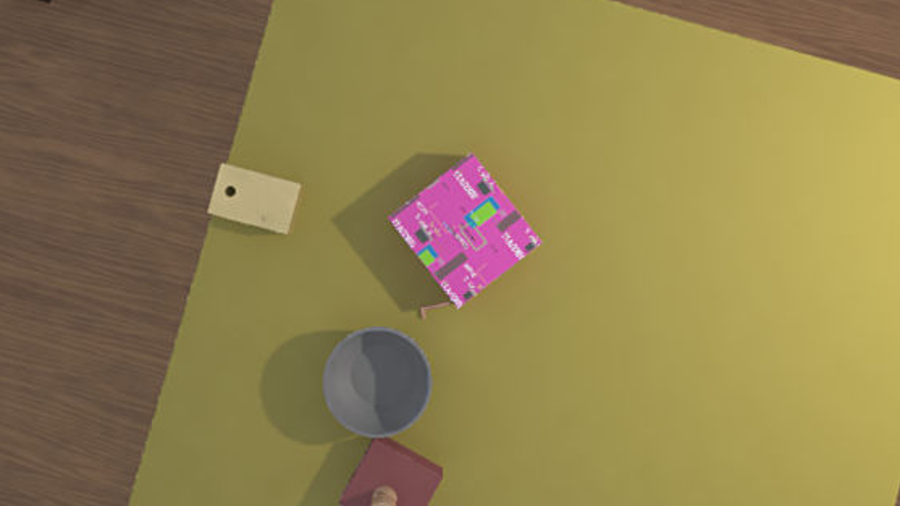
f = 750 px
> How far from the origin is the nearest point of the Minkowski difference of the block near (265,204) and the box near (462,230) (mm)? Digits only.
115
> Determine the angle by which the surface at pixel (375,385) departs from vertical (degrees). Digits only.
90
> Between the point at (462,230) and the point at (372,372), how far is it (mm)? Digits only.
214
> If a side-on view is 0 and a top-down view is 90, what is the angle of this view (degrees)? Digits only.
87
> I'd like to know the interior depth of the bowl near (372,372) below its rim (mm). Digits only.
43
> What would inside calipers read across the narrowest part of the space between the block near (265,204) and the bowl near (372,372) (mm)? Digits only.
144
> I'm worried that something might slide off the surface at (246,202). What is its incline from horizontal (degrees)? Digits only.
0
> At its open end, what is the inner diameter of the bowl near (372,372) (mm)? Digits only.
124
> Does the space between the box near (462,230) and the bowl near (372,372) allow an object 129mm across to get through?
no
